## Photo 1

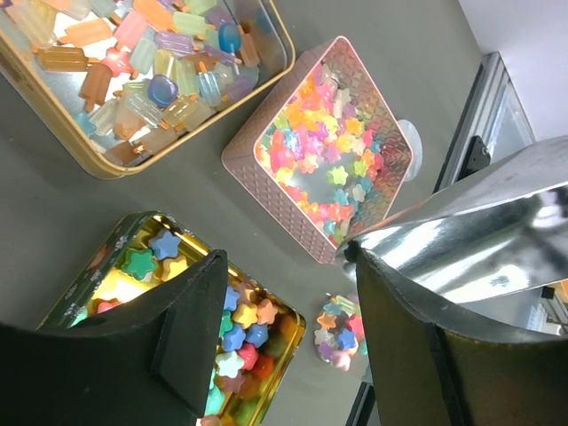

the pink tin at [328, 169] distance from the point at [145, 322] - 0.326 m
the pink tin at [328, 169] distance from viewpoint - 0.382 m
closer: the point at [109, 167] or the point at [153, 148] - the point at [109, 167]
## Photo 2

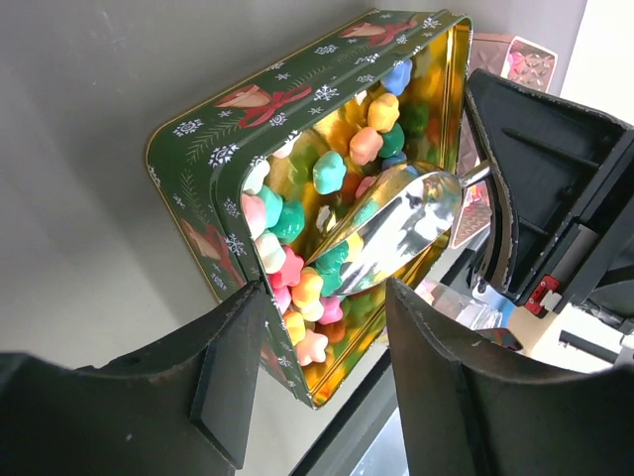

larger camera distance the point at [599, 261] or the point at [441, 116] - the point at [441, 116]
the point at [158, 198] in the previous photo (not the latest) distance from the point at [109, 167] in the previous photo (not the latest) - 0.070 m
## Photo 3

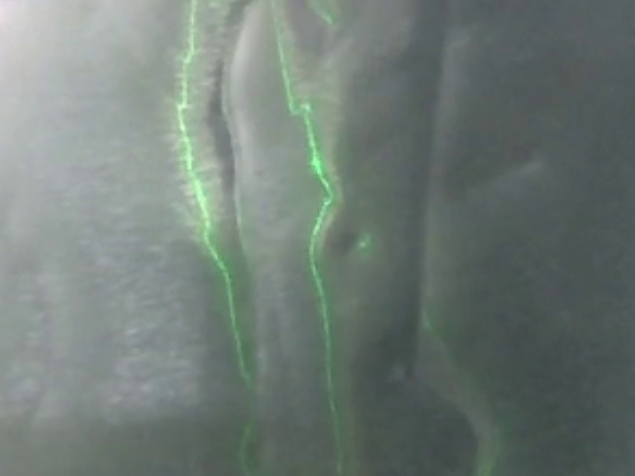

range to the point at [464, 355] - 0.054 m
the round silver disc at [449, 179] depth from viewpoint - 0.057 m
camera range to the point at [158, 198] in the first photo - 0.275 m
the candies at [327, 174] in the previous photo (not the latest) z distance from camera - 0.204 m
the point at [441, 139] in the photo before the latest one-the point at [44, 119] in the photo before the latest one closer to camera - the point at [44, 119] in the photo before the latest one
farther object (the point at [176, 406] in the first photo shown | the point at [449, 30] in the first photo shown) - the point at [449, 30] in the first photo shown
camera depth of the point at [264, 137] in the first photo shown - 0.315 m
